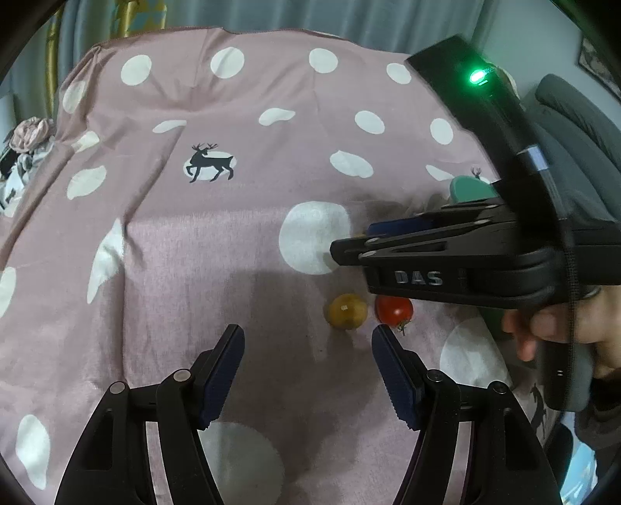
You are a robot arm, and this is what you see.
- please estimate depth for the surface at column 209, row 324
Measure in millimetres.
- 153 millimetres
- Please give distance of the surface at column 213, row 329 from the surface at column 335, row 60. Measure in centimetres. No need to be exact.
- 56 centimetres
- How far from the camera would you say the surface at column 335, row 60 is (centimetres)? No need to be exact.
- 38 centimetres
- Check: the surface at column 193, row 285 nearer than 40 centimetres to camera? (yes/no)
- yes
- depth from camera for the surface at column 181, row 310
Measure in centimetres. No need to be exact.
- 15 centimetres
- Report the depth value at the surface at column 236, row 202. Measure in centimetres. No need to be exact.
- 22 centimetres
